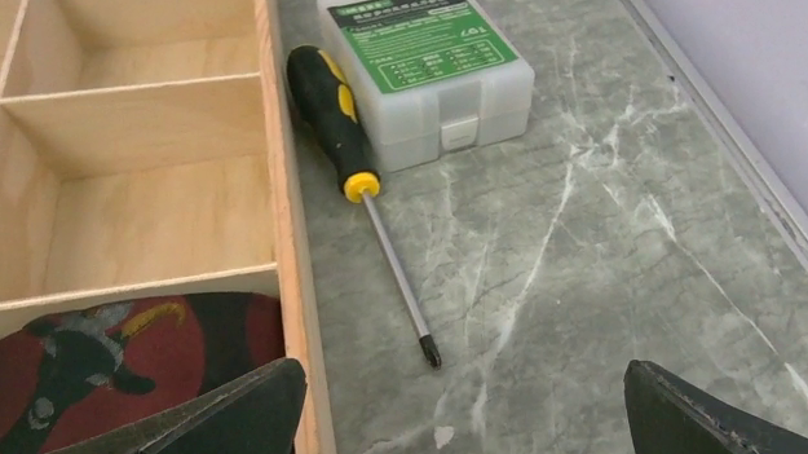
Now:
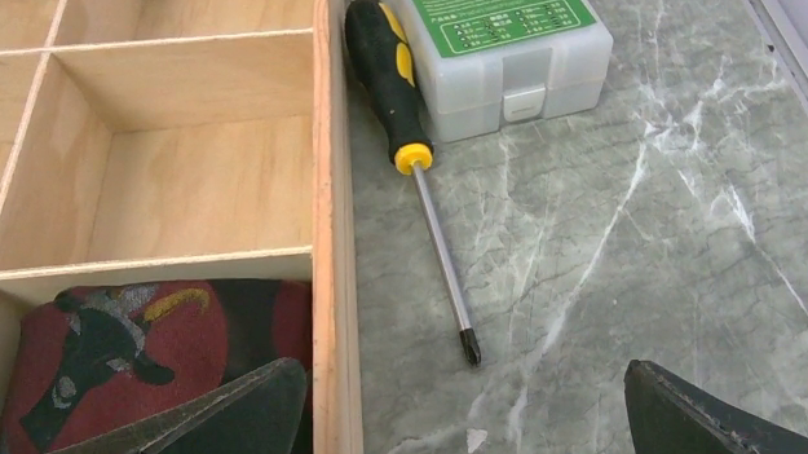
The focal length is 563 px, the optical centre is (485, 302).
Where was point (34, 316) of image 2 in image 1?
[2, 346]
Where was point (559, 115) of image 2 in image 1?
[492, 143]
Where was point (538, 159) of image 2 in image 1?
[476, 182]
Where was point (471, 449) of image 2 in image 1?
[439, 445]
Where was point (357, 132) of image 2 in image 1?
[305, 167]
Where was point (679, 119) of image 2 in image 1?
[599, 140]
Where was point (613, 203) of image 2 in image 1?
[548, 216]
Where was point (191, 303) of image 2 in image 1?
[168, 317]
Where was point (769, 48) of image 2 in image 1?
[670, 78]
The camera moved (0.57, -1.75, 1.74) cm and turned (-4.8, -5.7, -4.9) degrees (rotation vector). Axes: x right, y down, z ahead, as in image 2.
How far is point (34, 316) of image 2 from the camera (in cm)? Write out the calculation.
Same point in image 1: (2, 346)
Lens distortion: small
Corrected for the turn = (2, 346) rotated by (4.8, 5.7, 4.9) degrees = (92, 261)
Disparity in x = 92 − 34 = 58 px
Pixels from centre = 92 − 485 = -393 px
Depth = (focal length × move right − pixels from centre × move ahead) ÷ disparity = (563 × 0.57 − (-393) × 1.74) ÷ 58 = (320.91 − (-683.82)) ÷ 58 = 1004.73 ÷ 58 = 17.3 cm
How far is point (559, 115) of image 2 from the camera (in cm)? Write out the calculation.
Same point in image 1: (492, 143)
Lens distortion: small
Corrected for the turn = (492, 143) rotated by (4.8, 5.7, 4.9) degrees = (565, 93)
Disparity in y = 93 − 115 = -22 px
Pixels from centre = 93 − 302 = -209 px
Depth = (focal length × move down − pixels from centre × move ahead) ÷ disparity = (563 × (-1.75) − (-209) × 1.74) ÷ (-22) = (-985.25 − (-363.66)) ÷ (-22) = -621.59 ÷ (-22) = 28.3 cm
